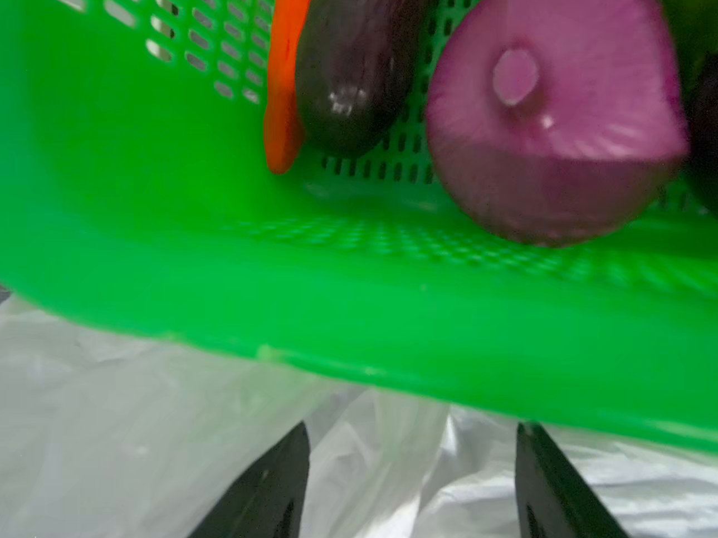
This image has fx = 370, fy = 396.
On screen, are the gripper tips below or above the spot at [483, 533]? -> above
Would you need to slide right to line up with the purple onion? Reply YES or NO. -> YES
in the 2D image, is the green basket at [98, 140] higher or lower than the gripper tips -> higher
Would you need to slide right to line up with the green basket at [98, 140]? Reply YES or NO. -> NO
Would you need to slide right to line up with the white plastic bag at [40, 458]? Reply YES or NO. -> NO
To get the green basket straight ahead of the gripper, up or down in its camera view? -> up
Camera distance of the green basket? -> about 0.094 m
